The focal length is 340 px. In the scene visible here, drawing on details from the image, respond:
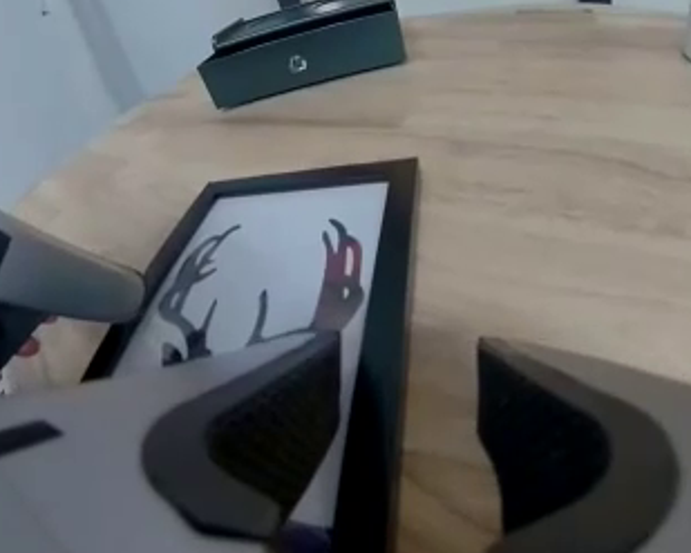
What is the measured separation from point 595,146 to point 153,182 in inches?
14.16

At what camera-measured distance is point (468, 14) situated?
0.394 metres

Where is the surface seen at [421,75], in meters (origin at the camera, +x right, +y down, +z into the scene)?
(0.069, -0.193, 0.280)

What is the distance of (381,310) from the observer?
13.5cm

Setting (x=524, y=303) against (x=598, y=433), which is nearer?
(x=598, y=433)

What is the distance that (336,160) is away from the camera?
0.739 feet

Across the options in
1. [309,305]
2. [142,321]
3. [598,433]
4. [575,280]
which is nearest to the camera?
[598,433]

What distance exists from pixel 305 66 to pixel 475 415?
35.2cm

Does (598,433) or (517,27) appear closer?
(598,433)

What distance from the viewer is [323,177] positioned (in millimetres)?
202

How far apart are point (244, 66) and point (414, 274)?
0.318 meters

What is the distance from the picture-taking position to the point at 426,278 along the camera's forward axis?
146mm

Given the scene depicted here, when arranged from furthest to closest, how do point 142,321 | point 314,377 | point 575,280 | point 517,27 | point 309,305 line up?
point 517,27 → point 142,321 → point 309,305 → point 575,280 → point 314,377

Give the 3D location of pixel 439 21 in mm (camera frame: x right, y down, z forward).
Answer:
(131, -383, 400)

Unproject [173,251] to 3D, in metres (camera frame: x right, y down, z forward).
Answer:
(-0.104, -0.011, 0.202)

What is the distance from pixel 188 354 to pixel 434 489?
4.74 inches

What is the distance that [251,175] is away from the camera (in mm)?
248

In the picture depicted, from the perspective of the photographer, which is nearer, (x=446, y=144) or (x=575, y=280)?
(x=575, y=280)

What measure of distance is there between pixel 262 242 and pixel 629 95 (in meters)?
0.274

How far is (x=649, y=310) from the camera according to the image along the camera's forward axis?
98 millimetres

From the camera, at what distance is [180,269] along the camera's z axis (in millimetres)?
190

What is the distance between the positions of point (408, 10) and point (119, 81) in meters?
1.086

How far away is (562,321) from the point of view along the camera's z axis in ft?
0.367
